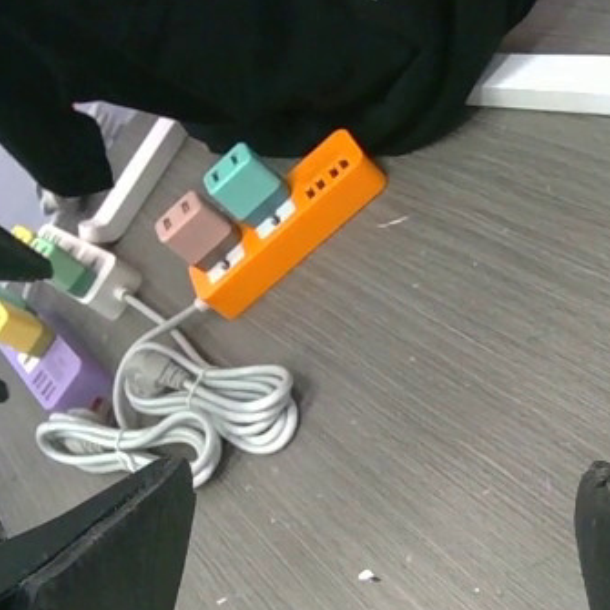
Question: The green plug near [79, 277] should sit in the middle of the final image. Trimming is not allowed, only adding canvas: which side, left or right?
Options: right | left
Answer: left

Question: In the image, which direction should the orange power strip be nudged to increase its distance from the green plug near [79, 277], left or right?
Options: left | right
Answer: right

